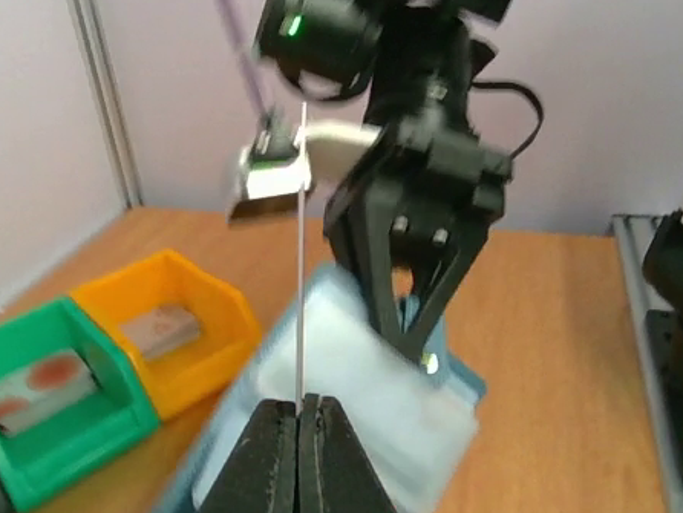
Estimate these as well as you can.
Which of the two, pixel (x=97, y=360) or pixel (x=386, y=377), is further from the camera? Return JSON. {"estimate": "pixel (x=97, y=360)"}
Now determine: pixel (x=385, y=262) or pixel (x=138, y=320), which is farther from the camera? Return JSON. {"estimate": "pixel (x=138, y=320)"}
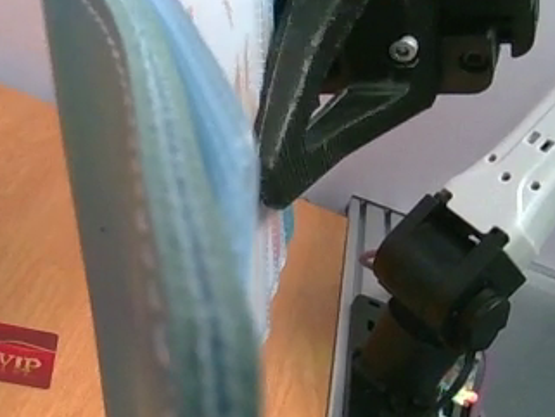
Which of the two, pixel (x=471, y=92) or pixel (x=216, y=45), is further from the camera? Return JSON. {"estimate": "pixel (x=471, y=92)"}
Now determine: pixel (x=251, y=23) or pixel (x=547, y=75), which is farther from the camera? Return JSON. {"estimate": "pixel (x=547, y=75)"}
